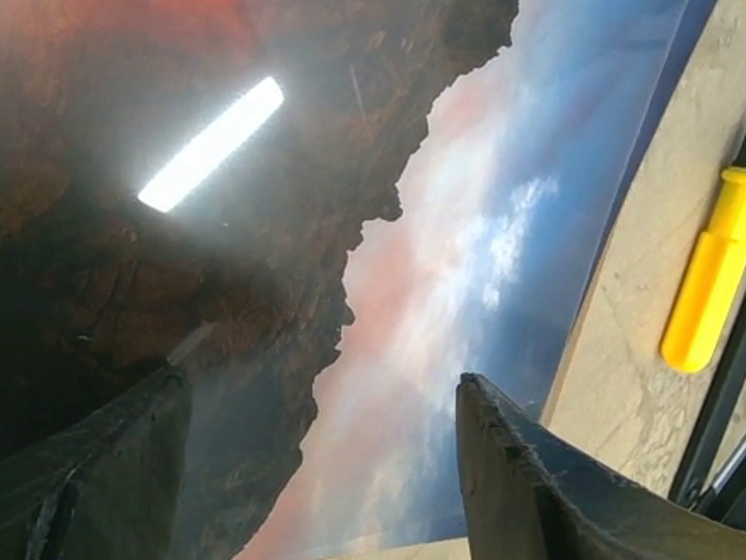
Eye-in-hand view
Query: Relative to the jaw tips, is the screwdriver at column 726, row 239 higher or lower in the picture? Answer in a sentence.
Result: The screwdriver at column 726, row 239 is higher in the picture.
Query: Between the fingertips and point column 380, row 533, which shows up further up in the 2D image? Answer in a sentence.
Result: The fingertips are further up in the 2D image.
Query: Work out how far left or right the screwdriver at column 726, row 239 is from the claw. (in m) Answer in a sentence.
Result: The left/right displacement of the screwdriver at column 726, row 239 relative to the tool tip is 0.146 metres to the right.
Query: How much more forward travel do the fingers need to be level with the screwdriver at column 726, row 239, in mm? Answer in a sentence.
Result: Depth-wise, along the approach, the screwdriver at column 726, row 239 lies in front of the fingers by 109 millimetres.
